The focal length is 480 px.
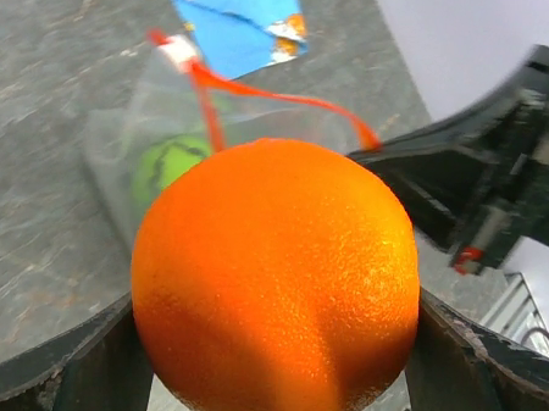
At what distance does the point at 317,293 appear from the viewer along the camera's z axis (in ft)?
0.333

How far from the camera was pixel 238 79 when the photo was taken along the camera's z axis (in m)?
0.553

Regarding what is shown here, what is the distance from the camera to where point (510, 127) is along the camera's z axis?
0.203 meters

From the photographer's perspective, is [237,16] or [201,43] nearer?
[201,43]

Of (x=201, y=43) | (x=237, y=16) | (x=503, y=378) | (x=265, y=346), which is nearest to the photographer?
(x=503, y=378)

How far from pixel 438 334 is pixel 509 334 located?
0.738 metres

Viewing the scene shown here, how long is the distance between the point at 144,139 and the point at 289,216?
1.152 ft

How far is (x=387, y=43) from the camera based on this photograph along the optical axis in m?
0.764

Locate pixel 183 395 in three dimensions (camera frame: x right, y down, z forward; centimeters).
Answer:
(-2.1, 4.5, 11.0)

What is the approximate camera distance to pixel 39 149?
1.310 feet

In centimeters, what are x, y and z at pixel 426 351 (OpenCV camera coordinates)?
(3.7, 3.6, 11.4)

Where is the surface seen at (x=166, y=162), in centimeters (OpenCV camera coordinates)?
(-9.3, -3.6, 41.5)

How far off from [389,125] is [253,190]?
632 millimetres

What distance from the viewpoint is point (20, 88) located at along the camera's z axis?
40.5cm

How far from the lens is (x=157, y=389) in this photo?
1.304ft

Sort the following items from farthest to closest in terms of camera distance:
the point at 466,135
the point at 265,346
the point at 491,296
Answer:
the point at 491,296 > the point at 466,135 > the point at 265,346

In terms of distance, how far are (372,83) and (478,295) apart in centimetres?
36.1

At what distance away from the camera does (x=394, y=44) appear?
0.776 metres

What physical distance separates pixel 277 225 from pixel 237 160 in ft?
0.070

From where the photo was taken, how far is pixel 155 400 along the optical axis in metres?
0.394

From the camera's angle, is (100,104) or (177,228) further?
(100,104)

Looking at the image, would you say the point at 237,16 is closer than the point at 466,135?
No

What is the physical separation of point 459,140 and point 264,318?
0.514ft
